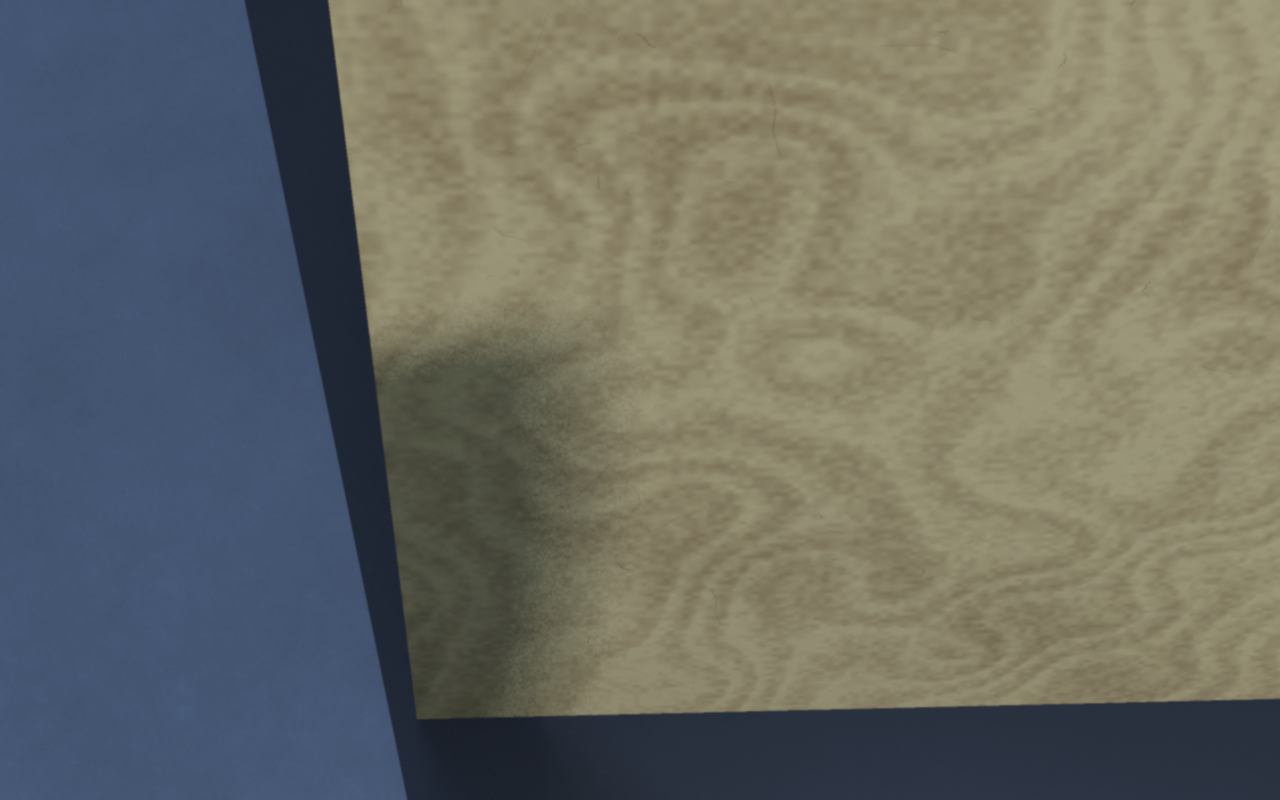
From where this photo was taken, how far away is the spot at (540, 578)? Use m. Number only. 0.353
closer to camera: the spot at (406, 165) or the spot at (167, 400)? spot at (406, 165)
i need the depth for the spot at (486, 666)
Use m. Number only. 0.378
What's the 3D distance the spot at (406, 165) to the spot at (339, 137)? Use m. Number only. 0.197
